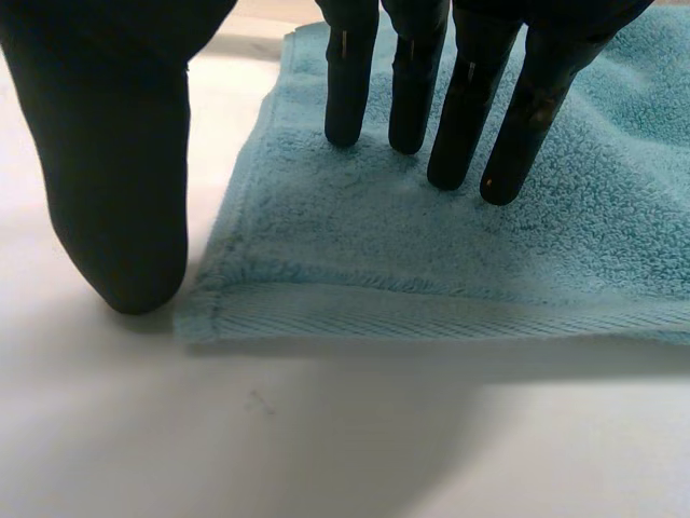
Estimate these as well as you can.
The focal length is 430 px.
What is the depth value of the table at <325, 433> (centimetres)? 15.4
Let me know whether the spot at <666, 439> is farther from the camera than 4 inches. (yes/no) yes
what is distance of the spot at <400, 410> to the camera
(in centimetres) 16.1
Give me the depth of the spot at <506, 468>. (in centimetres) 14.9
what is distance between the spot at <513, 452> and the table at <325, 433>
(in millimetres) 69
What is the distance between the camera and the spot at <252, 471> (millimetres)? 144
